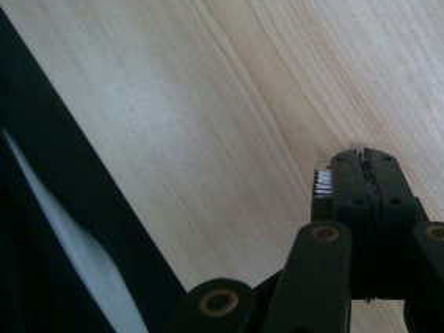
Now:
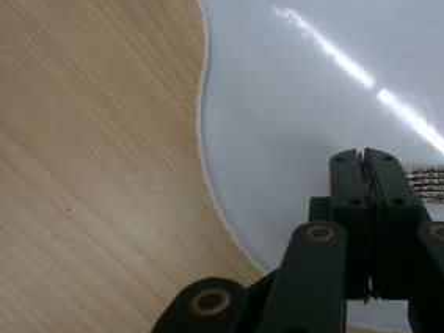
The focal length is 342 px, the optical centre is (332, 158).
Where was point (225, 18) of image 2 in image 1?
out of view
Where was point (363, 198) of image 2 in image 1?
on the gripper
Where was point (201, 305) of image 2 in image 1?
on the gripper
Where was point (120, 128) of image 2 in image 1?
out of view
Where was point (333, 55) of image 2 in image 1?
out of view
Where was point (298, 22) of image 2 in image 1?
out of view
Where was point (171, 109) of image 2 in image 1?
out of view
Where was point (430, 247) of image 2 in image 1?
on the gripper
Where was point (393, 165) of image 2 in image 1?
on the gripper
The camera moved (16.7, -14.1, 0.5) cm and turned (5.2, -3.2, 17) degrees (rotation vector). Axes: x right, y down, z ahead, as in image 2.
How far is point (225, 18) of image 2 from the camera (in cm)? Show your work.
Same point in image 1: out of view, so can't triangulate
Depth ~ 13.9 cm
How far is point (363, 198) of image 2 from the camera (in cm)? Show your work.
Same point in image 1: it moves with the camera, so can't triangulate
Depth ~ 8.3 cm
